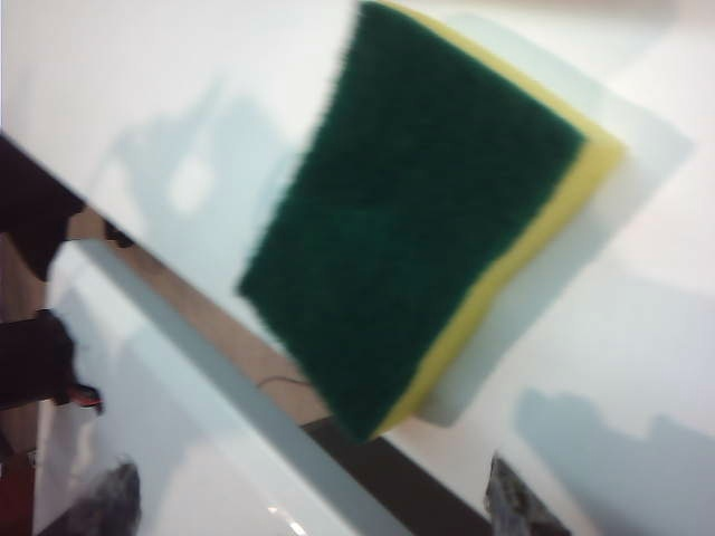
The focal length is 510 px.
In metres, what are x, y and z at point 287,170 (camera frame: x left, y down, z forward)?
(0.030, -0.038, 0.201)

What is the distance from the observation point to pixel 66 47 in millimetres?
336

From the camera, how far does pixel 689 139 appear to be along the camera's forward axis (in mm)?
111

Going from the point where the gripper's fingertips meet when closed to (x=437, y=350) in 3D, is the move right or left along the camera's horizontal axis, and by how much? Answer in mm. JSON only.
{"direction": "right", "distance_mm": 28}

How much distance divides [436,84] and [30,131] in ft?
1.311

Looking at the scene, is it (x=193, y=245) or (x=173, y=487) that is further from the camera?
(x=173, y=487)

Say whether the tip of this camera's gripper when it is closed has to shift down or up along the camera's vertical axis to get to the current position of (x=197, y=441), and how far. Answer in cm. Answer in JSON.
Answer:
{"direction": "down", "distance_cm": 5.8}

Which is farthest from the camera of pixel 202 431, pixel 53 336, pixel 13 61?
pixel 13 61

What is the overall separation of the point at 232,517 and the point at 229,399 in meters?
0.058

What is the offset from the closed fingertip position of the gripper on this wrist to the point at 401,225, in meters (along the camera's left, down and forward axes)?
(-0.019, -0.048, 0.036)

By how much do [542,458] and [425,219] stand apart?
0.075 metres

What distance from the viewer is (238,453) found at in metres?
0.251

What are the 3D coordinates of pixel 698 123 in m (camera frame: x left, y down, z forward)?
(-0.072, -0.031, 0.110)

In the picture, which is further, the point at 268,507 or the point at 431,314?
the point at 268,507

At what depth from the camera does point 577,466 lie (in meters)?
0.135

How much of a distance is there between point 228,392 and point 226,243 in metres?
0.085

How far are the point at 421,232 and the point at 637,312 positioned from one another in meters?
0.054

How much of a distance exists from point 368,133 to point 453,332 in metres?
0.057

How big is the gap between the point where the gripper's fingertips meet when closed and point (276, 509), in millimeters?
160

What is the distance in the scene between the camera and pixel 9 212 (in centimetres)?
144.2

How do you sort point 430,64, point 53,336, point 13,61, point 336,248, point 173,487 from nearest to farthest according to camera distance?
point 430,64 → point 336,248 → point 173,487 → point 53,336 → point 13,61

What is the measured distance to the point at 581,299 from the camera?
130mm

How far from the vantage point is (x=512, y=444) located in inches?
5.78

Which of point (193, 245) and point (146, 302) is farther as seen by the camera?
point (146, 302)

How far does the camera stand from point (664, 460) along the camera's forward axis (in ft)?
0.395

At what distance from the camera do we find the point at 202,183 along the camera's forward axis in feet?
0.798

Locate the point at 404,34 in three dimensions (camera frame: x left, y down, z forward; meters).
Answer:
(-0.010, -0.057, 0.125)
